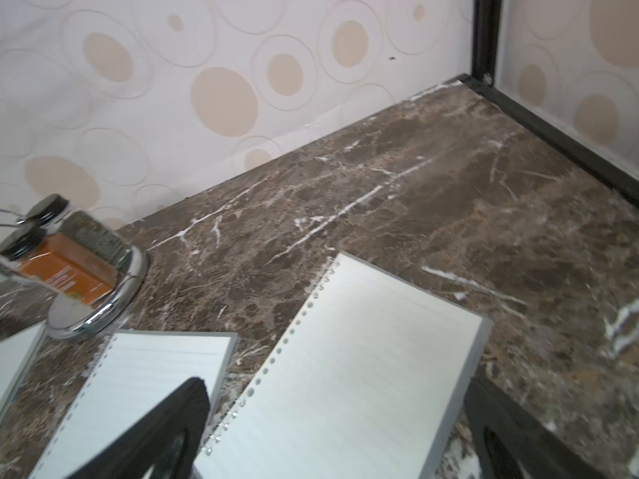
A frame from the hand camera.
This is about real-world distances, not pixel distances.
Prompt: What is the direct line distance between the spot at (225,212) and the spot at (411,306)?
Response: Approx. 325 millimetres.

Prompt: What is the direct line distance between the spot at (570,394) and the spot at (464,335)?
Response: Approx. 66 millimetres.

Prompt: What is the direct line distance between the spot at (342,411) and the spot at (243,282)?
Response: Approx. 183 millimetres.

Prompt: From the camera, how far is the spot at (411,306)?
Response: Approx. 227 millimetres.

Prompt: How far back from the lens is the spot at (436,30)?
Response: Approx. 415 millimetres.

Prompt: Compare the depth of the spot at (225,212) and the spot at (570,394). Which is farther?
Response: The spot at (225,212).

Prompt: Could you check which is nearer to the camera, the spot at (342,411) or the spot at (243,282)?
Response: The spot at (342,411).

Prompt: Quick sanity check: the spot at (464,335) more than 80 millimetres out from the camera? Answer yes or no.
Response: Yes.

